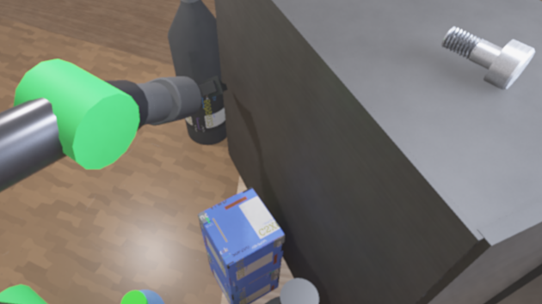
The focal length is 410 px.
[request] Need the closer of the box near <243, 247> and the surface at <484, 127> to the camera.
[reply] surface at <484, 127>
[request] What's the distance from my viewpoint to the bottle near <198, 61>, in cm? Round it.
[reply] 63
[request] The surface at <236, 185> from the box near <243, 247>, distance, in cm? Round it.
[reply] 28
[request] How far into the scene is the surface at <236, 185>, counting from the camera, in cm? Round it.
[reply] 74
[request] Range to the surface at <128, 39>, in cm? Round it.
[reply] 205
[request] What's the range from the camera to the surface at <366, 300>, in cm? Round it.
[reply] 40
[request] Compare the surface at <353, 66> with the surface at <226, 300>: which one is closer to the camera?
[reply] surface at <353, 66>
